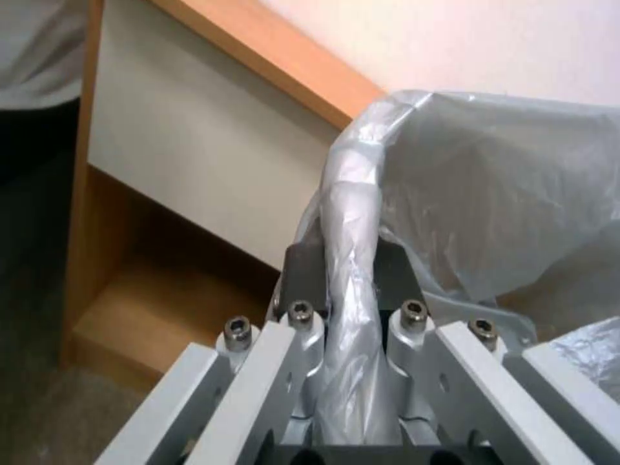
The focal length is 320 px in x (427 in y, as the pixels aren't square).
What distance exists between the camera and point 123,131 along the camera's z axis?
0.312 metres

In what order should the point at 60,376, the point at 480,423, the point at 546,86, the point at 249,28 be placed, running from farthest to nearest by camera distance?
the point at 546,86 → the point at 60,376 → the point at 249,28 → the point at 480,423

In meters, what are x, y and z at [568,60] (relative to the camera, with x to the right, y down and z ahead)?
(0.472, -0.234, 0.570)

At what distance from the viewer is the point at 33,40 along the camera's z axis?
297mm

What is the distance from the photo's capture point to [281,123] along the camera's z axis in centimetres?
30.1

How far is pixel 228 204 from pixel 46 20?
21.7cm

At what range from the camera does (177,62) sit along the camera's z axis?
0.285m

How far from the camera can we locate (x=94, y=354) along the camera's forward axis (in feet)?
1.474

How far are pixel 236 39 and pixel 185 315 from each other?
0.382 meters

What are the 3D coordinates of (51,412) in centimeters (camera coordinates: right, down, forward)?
(-34.7, 18.3, 41.9)

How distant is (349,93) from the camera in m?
0.358

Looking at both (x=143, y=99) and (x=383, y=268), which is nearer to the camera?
(x=383, y=268)

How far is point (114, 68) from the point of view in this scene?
29.0cm

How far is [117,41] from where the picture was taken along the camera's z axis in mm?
281

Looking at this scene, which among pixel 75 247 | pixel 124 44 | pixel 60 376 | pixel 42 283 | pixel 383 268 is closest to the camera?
pixel 383 268

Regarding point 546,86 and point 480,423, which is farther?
point 546,86

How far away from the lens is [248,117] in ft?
0.986

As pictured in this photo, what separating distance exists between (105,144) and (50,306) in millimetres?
312

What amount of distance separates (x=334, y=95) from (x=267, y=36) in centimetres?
10.1

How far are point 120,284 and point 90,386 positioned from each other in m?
0.119

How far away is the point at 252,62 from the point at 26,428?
0.449m

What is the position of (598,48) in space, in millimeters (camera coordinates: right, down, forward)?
(518, -247, 561)

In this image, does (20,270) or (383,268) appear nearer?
(383,268)
